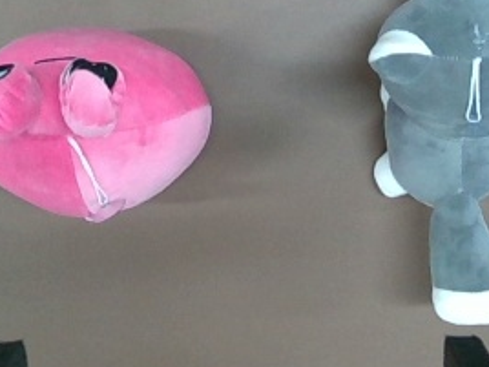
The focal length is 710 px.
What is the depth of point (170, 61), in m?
0.553
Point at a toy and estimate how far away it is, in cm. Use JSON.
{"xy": [83, 119], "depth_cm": 44.4}
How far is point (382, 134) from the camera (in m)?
0.631
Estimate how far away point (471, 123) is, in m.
0.492
